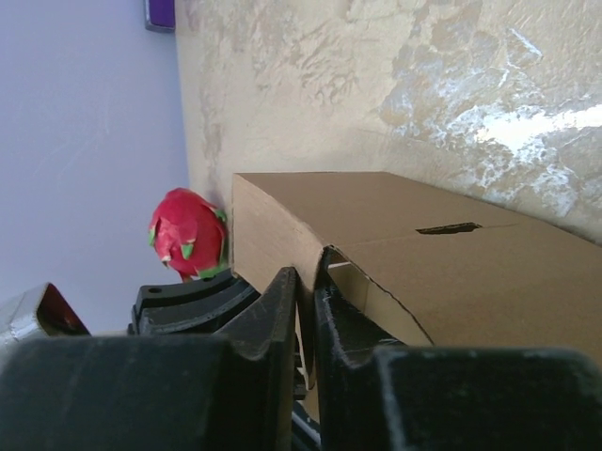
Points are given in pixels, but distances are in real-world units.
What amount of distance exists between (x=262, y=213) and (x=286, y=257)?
1.11 inches

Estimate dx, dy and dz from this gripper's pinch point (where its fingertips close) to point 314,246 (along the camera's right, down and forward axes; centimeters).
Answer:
(0.3, -1.3, -2.4)

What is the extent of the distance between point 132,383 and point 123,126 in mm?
690

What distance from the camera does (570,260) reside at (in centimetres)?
13.0

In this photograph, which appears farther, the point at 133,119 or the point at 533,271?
the point at 133,119

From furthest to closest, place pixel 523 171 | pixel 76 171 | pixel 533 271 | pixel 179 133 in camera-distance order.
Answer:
pixel 179 133, pixel 76 171, pixel 523 171, pixel 533 271

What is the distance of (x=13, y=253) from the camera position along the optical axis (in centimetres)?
56.2

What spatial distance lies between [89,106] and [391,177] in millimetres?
580

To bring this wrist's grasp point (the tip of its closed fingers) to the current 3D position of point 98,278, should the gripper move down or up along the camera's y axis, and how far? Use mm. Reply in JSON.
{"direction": "down", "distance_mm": 62}

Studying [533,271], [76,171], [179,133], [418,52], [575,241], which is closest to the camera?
[533,271]

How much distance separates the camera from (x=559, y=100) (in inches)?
5.92

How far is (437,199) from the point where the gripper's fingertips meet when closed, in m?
0.08

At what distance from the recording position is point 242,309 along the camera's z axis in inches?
7.94

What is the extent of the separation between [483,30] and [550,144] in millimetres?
65

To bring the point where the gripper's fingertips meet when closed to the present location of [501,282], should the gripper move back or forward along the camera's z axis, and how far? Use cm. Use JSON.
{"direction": "back", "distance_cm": 3.8}

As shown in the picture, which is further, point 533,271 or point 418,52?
point 418,52

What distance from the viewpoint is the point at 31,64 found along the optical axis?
55.6cm

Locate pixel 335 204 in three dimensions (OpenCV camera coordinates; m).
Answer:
(0.012, -0.012, 0.160)

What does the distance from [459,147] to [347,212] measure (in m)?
0.08

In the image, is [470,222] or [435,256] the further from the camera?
[470,222]

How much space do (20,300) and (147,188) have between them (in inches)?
20.10

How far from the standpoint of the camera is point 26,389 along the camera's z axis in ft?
0.10

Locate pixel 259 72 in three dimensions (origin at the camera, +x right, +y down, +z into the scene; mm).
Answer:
(-50, -161, 374)

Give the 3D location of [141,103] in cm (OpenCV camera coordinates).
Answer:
(-28.9, -22.1, 63.5)

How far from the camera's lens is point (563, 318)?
0.10 meters

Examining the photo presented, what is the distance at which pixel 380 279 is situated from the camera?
10.5cm

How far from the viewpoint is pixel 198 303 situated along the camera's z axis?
206 millimetres
